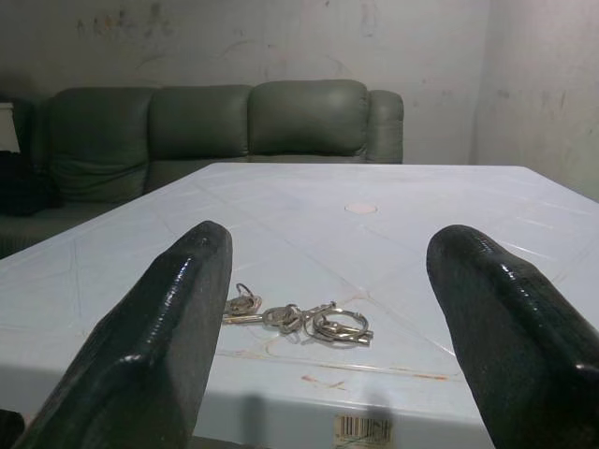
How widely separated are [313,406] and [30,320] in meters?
0.24

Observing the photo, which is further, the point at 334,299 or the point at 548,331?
the point at 334,299

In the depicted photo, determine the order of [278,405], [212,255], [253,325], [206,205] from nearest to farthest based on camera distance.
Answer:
[212,255], [278,405], [253,325], [206,205]

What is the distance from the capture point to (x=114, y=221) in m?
0.55

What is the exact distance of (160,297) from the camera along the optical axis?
0.06 metres

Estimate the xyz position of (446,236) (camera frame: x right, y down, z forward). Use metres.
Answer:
(0.037, 0.004, 0.097)

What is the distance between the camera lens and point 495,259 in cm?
7.8

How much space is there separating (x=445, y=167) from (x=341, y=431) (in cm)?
77.9

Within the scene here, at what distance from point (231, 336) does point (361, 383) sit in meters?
0.10

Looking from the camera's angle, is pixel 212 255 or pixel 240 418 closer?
pixel 212 255

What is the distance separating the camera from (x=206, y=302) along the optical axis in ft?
0.26

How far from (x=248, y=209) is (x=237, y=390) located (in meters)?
0.39

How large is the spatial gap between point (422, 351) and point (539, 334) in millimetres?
227

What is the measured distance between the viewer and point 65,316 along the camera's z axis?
31.5 centimetres

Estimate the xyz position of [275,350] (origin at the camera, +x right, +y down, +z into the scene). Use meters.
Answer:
(-0.017, 0.093, 0.272)

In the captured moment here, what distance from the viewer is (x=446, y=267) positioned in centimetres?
9.4

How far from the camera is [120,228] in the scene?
52.1cm

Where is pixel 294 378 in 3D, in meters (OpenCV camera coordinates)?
(-0.003, 0.102, 0.246)

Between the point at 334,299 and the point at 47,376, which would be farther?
the point at 334,299

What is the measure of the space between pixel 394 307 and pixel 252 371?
0.14m

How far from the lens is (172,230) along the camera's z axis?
20.18 inches

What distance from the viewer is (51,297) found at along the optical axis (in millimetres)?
344

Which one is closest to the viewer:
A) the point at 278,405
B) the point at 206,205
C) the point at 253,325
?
the point at 278,405
